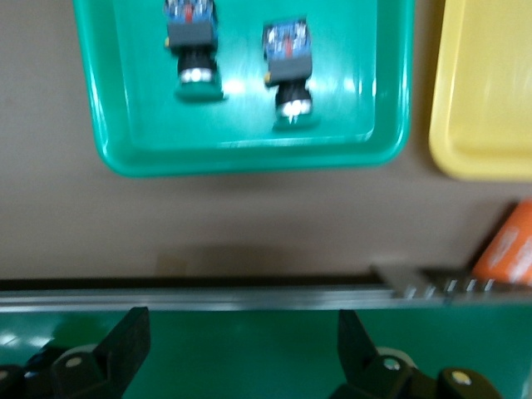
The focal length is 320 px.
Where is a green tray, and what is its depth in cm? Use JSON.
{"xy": [150, 133], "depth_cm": 27.8}
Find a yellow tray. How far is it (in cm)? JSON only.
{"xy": [480, 125], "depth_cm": 27.3}
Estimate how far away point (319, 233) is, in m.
0.29
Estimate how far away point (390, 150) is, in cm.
25.7
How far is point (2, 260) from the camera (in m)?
0.30
